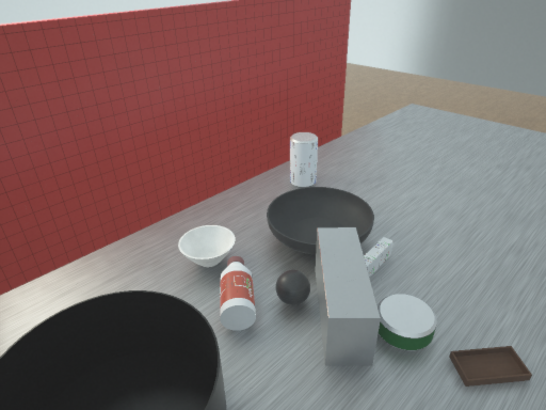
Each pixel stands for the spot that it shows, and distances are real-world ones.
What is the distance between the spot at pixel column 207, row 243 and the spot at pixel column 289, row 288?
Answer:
22.1 centimeters
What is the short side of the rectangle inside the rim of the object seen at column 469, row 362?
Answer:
4.2 centimeters
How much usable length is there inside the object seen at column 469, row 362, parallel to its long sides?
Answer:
8.3 centimeters
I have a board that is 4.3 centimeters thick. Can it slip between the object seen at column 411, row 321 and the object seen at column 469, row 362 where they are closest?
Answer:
No
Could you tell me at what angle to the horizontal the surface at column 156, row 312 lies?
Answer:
90 degrees
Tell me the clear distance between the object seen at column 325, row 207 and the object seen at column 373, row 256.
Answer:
2.1 centimeters
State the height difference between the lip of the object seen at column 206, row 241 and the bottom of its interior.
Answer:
4.1 centimeters
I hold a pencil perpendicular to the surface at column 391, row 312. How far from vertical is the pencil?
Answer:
0 degrees
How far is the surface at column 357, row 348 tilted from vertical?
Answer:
0 degrees
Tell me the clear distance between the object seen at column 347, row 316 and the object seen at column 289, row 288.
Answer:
1.3 centimeters
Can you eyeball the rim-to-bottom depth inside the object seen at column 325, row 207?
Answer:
5.0 centimeters
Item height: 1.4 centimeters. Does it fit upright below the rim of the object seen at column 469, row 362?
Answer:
No
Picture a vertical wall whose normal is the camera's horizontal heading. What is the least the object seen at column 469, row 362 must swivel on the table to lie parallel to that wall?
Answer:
5 degrees
